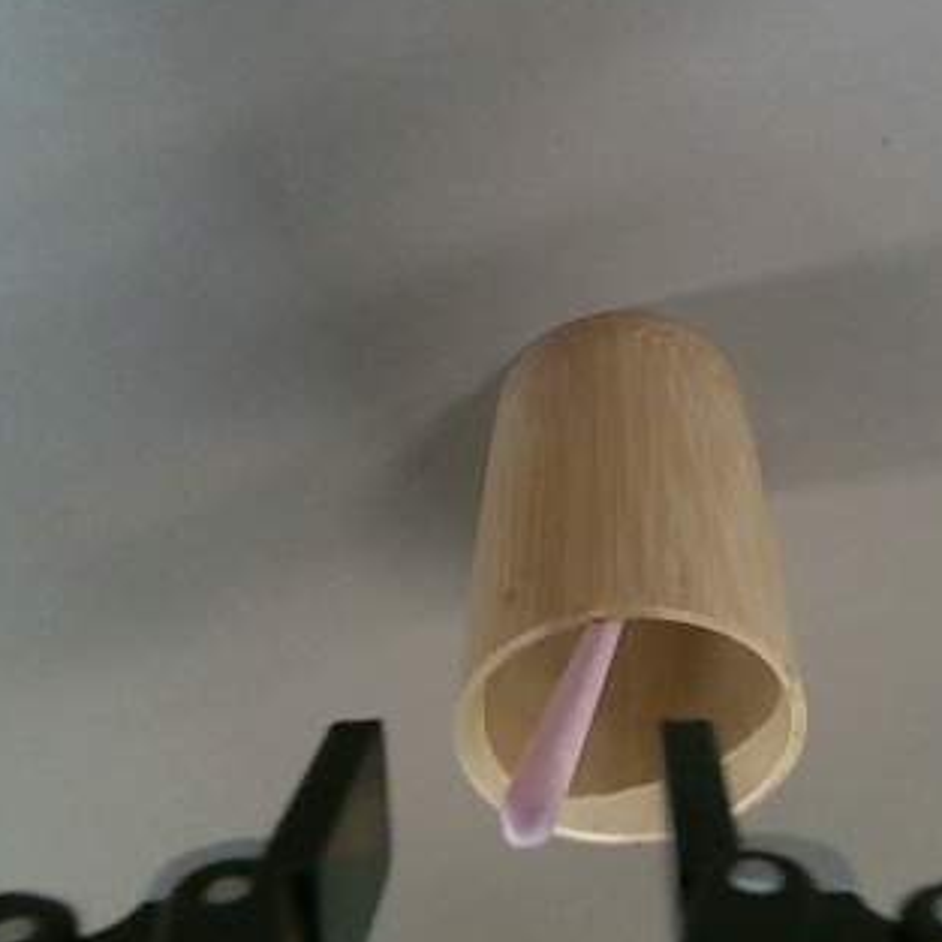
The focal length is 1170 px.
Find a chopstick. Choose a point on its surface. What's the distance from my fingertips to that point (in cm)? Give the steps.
Where the fingertips would meet: pixel (523, 774), depth ≈ 16.4 cm
Chopstick: pixel (570, 723), depth ≈ 26.9 cm
Forward = object depth - fingertip depth = 26.9 - 16.4 = 10.5 cm
Right of the fingertips ≈ 0.4 cm
Down from the fingertips ≈ 2.6 cm
Distance = √(forward² + right² + down²) = √(10.5² + 0.4² + 2.6²) = 10.8 cm
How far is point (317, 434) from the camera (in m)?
0.383
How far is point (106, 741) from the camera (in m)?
0.463
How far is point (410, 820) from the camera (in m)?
0.487
